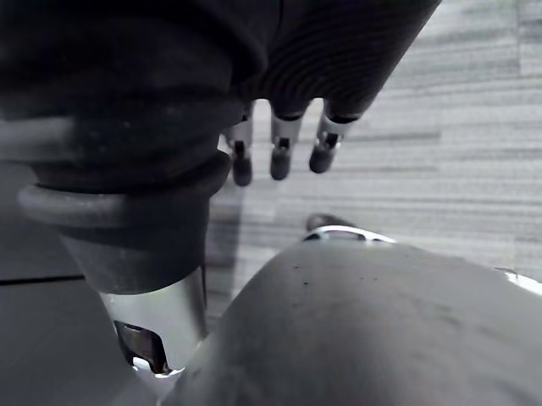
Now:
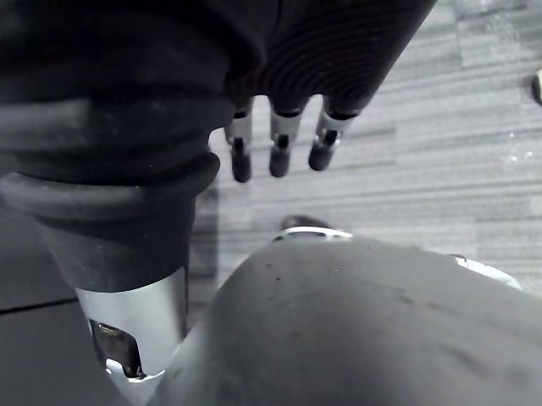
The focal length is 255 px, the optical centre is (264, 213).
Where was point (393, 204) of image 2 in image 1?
[428, 213]
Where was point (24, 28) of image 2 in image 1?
on the gripper
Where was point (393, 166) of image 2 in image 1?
[433, 173]
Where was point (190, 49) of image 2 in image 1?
on the gripper
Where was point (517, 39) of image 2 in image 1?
out of view
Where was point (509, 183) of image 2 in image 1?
out of view
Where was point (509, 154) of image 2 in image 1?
out of view
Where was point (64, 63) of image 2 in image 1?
on the gripper
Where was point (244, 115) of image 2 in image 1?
on the gripper
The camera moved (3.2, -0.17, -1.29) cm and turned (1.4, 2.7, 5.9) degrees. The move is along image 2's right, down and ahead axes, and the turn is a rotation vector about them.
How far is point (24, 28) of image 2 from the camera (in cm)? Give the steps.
Same point in image 1: it moves with the camera, so can't triangulate
Depth ≈ 3.3 cm
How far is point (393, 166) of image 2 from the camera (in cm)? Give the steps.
Same point in image 1: (433, 173)
Lens distortion: small
Without the rotation = (433, 173) rotated by (-1.4, -2.7, -5.9) degrees = (411, 164)
Disparity in x = 411 - 393 = 18 px
Pixels from centre = 411 - 264 = 147 px
Depth = (focal length · move right - pixels from centre · move ahead) / disparity = (255 · 3.2 - 147 · (-1.29)) / 18 = (816 - (-189.63)) / 18 = 1005.63 / 18 = 55.9 cm
